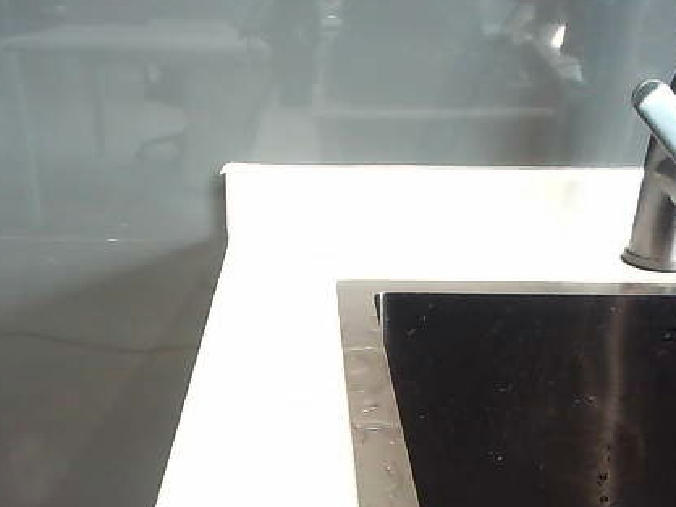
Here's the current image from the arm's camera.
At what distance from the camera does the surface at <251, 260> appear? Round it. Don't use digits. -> Fifty-five centimetres
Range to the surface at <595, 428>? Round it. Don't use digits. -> Fifty-one centimetres
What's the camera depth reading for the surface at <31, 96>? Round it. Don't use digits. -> Fifty-six centimetres
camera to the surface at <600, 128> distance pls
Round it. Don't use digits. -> Sixty-two centimetres
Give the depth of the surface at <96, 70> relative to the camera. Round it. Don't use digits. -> Fifty-six centimetres
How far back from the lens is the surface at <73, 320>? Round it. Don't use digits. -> Sixty-two centimetres
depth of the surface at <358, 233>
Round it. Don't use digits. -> Sixty-one centimetres
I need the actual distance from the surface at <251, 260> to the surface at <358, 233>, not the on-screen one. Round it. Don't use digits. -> Eleven centimetres
